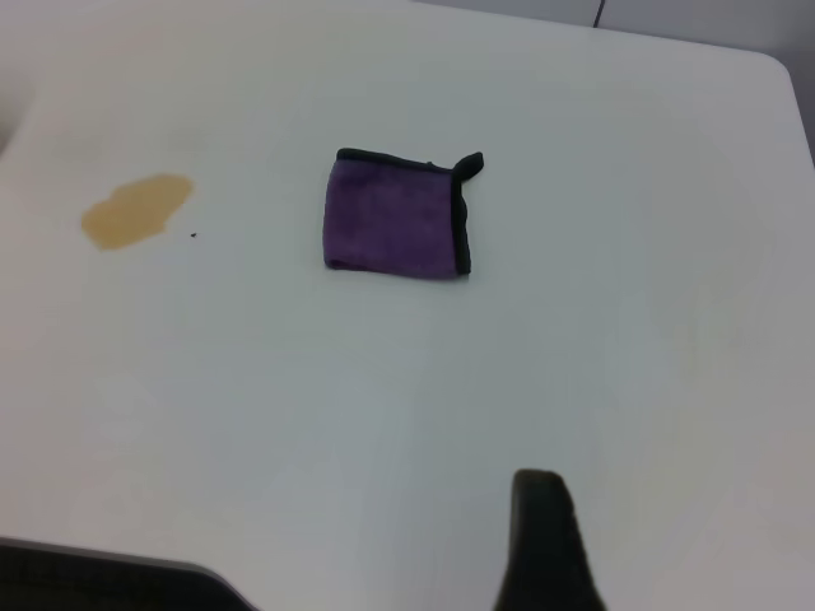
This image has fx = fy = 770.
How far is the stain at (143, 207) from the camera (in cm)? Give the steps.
True size ≈ 9.0 cm
Opposite edges: (86, 234), (194, 185)
Size in pixels = √((194 - 86)² + (234 - 185)²) = 119 px
Depth = focal length · true size / size in pixels = 770 · 9.0 / 119 = 58.2 cm
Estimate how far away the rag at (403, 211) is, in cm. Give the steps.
True size ≈ 11.2 cm
Opposite edges: (325, 204), (467, 217)
Size in pixels = √((467 - 325)² + (217 - 204)²) = 143 px
Depth = focal length · true size / size in pixels = 770 · 11.2 / 143 = 60.3 cm
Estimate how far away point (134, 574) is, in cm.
45.4
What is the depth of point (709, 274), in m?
0.614
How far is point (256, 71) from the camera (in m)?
0.704
